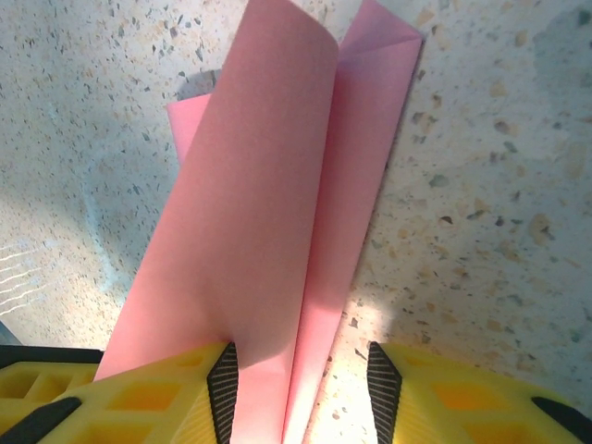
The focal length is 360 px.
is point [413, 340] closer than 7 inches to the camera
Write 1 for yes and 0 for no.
1
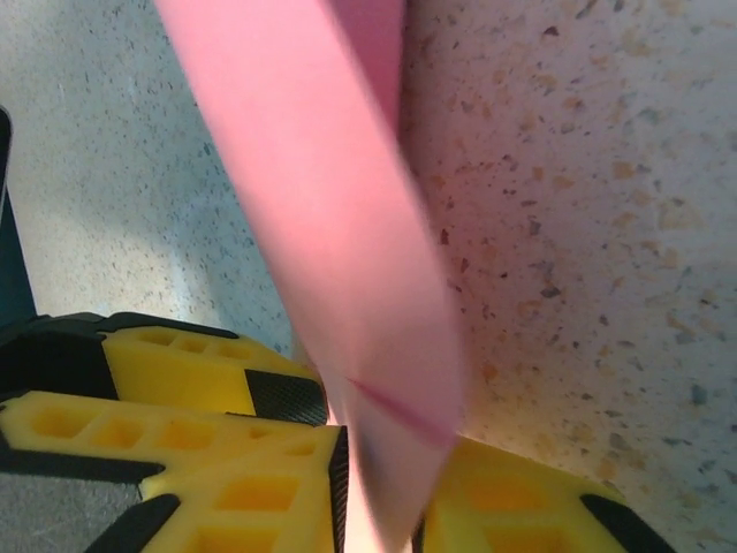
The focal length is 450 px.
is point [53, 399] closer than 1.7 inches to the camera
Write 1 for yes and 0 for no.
0
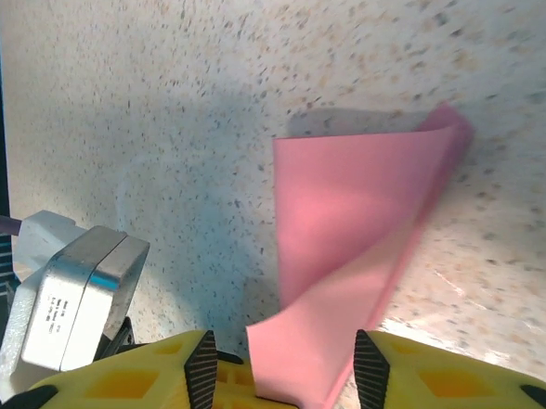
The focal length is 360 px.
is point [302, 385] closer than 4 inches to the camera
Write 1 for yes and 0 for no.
0
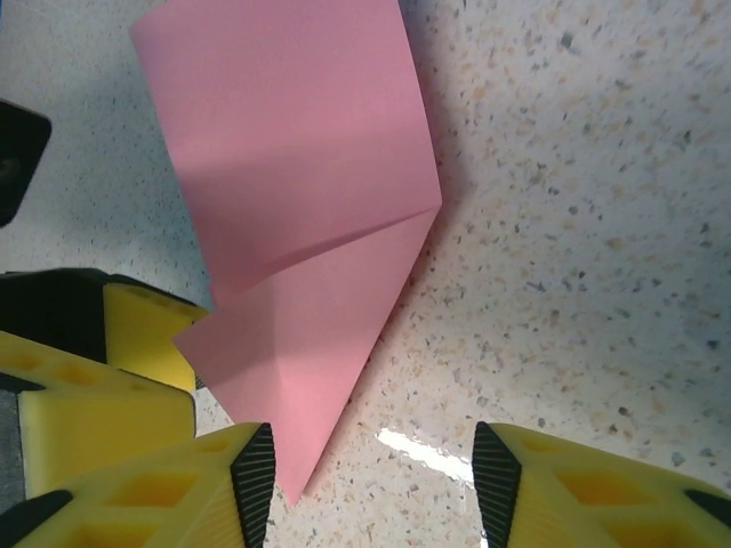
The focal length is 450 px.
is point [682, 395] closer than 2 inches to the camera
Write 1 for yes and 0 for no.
0
